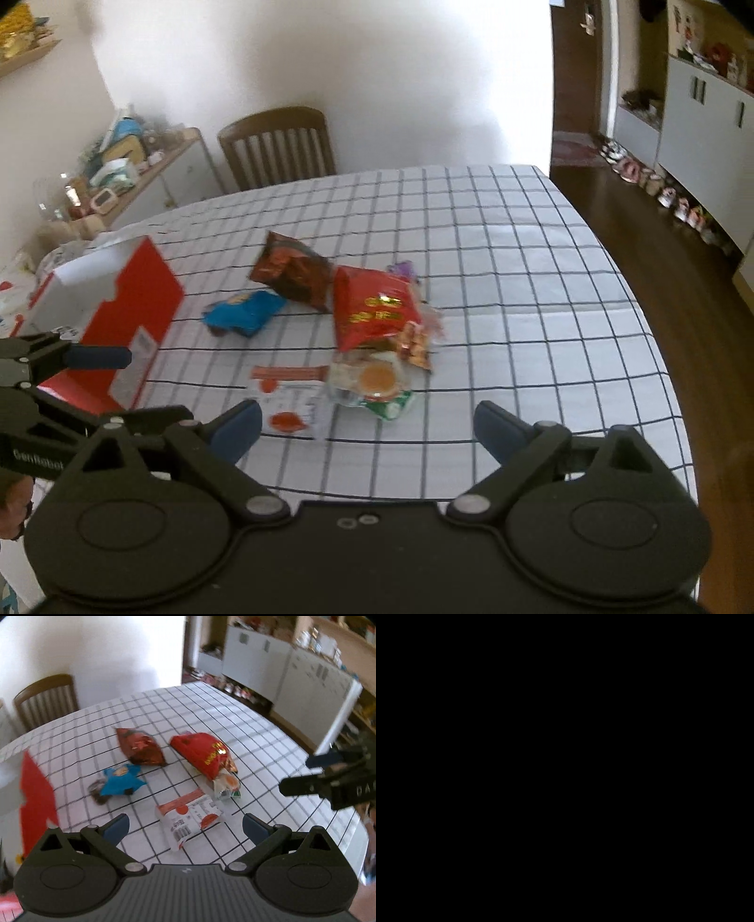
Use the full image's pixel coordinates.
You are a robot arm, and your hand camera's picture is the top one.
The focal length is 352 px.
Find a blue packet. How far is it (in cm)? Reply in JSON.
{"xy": [245, 313], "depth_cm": 32.3}
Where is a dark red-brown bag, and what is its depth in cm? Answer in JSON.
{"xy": [293, 269], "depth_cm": 33.7}
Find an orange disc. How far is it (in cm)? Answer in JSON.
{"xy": [374, 383], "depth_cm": 26.3}
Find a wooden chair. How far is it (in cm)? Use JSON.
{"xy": [278, 141], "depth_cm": 106.9}
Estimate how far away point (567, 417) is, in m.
0.240
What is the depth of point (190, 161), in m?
1.007
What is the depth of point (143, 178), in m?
0.842
